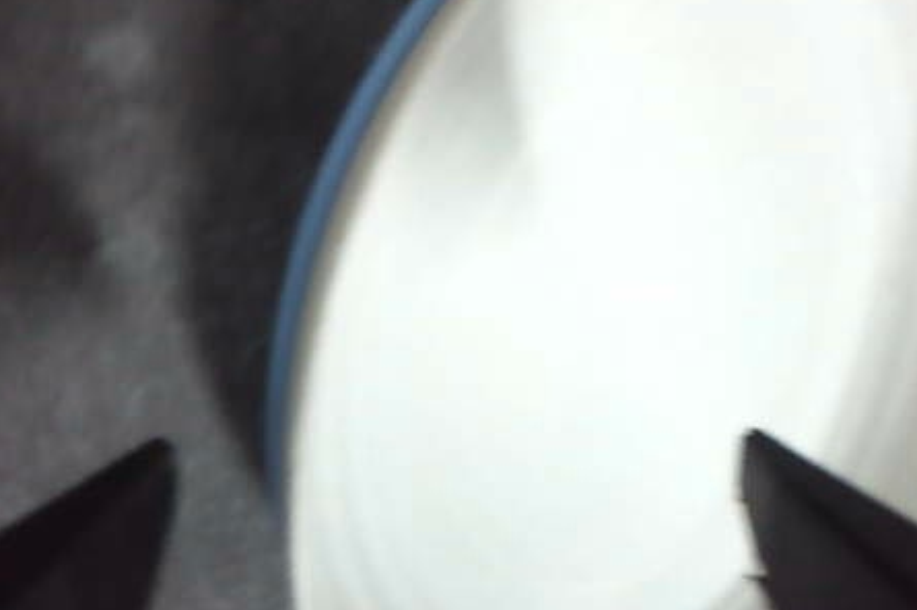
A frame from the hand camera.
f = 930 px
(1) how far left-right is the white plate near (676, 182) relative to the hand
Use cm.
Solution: 4.4 cm to the right
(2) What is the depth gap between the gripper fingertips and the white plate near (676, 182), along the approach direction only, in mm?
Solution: 80 mm
